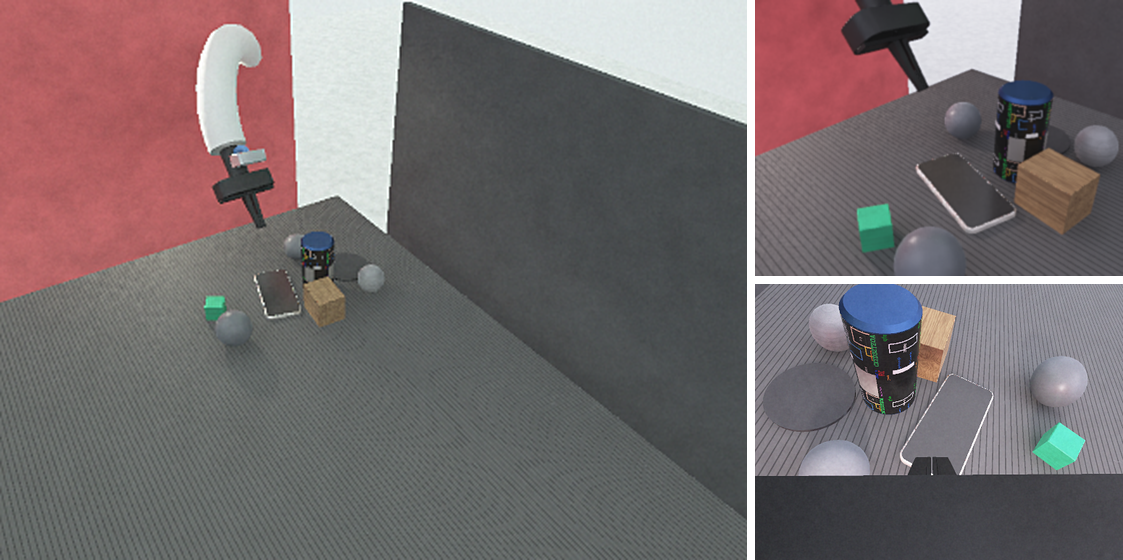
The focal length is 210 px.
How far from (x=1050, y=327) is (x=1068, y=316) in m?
0.07

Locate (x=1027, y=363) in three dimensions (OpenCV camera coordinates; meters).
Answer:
(0.144, -0.094, 0.343)

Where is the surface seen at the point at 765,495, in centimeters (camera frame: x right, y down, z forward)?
(-2.9, 1.2, 3.6)

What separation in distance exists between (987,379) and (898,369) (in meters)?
0.16

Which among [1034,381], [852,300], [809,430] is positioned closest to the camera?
[852,300]

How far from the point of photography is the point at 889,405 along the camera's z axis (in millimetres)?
238

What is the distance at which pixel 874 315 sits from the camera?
160 mm

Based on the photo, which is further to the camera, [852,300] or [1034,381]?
[1034,381]

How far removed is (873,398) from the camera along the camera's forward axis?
0.23 metres

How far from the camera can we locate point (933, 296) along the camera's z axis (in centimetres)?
39.9

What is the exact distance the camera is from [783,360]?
0.28m

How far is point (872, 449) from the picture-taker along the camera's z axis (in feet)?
0.77

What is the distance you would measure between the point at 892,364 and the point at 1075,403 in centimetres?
27.7

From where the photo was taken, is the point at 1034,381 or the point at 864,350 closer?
the point at 864,350

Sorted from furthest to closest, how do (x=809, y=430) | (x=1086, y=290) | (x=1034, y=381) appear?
(x=1086, y=290) > (x=1034, y=381) > (x=809, y=430)

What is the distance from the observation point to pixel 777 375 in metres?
0.26

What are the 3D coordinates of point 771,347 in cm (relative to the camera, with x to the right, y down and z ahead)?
(-22.3, -9.8, 28.3)

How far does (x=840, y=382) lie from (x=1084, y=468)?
1.059 feet

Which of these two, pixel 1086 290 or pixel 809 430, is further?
pixel 1086 290

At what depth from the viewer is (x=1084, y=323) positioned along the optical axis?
43.1cm

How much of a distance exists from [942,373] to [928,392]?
41 millimetres

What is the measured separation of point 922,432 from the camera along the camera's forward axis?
244 mm

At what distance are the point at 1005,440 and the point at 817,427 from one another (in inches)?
8.62
